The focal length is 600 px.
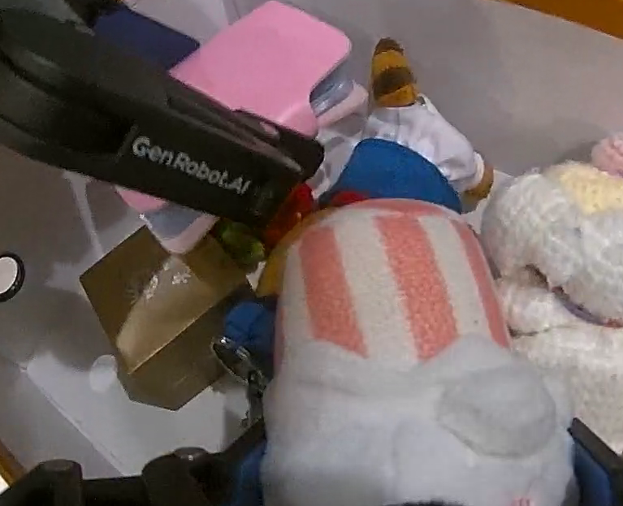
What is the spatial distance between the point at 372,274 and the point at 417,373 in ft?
0.07

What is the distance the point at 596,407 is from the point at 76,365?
22.9cm

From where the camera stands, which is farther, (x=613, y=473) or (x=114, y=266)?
(x=114, y=266)

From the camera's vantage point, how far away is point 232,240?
0.769ft

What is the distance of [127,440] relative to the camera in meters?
0.25

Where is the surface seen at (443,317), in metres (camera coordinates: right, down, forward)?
(0.024, 0.012, 0.108)

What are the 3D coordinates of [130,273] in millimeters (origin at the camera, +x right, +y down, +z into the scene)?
(-75, 8, 242)

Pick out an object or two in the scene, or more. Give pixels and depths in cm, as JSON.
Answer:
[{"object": "pink case", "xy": [264, 57], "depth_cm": 22.4}, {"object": "gold box", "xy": [168, 304], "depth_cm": 22.9}]

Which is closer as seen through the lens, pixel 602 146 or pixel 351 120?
pixel 602 146

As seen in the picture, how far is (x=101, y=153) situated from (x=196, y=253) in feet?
0.36

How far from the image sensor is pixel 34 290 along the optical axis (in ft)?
0.90

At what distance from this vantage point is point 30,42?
0.395ft

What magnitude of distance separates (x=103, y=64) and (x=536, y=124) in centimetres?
16.6

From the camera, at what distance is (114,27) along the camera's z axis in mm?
218

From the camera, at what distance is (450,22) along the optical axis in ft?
0.72

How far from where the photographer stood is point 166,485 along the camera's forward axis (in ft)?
0.28

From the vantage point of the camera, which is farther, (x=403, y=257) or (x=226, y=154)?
(x=226, y=154)

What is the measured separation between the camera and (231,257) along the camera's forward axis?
236 mm
